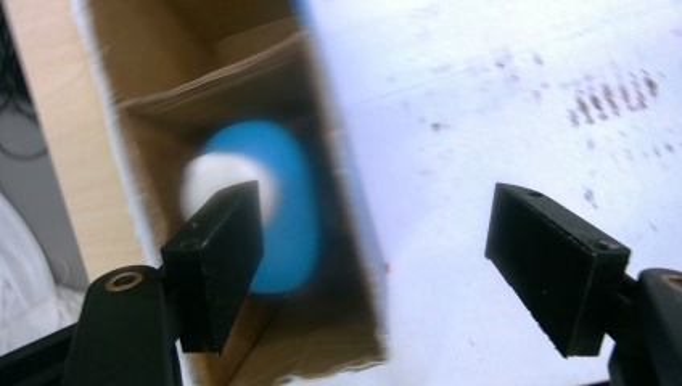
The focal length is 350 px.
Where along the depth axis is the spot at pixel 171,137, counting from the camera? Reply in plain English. The camera is separated from the spot at pixel 171,137 by 19.5 cm.
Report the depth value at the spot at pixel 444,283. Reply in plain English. Measured from the camera, the spot at pixel 444,283 is 31.5 cm away.
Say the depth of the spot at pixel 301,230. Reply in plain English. The spot at pixel 301,230 has a depth from the camera of 16.8 cm.
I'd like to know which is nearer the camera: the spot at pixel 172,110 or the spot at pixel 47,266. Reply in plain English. The nearer to the camera, of the spot at pixel 172,110 and the spot at pixel 47,266, is the spot at pixel 172,110.
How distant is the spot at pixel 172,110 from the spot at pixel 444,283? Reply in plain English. distance from the spot at pixel 444,283 to the spot at pixel 172,110 is roughly 25.8 cm
